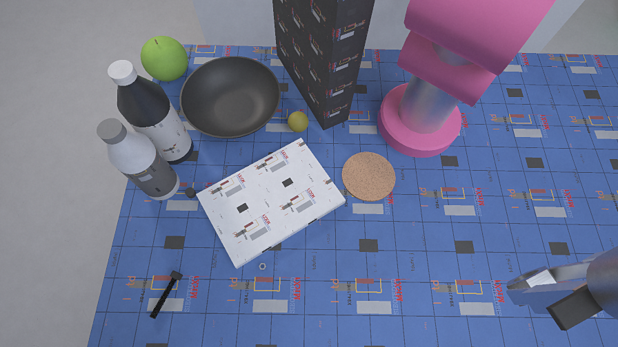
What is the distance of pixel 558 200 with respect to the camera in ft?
1.928

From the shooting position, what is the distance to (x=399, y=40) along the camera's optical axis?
1.049 m

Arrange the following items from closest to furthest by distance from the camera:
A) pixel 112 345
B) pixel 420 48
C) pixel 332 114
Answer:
1. pixel 420 48
2. pixel 112 345
3. pixel 332 114

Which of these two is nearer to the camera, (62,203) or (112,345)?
(112,345)

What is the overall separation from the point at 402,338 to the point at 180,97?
52.6cm

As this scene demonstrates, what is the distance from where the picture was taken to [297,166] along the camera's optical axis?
1.929 ft

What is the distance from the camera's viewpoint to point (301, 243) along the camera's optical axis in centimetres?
54.8

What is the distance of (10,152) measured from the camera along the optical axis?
1.333 metres

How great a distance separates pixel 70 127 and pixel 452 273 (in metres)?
1.489

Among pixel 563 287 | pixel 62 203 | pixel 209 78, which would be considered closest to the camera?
pixel 563 287

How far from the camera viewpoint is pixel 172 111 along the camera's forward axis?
1.674 feet

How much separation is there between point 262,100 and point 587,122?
2.016ft

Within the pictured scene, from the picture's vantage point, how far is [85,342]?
1.073 m

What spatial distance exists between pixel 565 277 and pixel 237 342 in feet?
1.321

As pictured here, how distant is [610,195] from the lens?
0.594 meters

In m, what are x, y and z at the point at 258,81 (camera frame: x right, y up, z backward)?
(-0.094, 0.174, -0.656)

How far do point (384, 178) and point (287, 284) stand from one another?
237 mm

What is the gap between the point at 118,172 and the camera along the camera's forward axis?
1309mm

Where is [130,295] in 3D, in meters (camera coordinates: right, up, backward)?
(-0.263, -0.180, -0.511)

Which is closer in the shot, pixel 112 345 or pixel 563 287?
pixel 563 287

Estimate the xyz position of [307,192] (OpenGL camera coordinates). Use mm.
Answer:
(-3, -31, -569)

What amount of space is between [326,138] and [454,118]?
0.741ft

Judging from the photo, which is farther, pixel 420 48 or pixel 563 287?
pixel 420 48
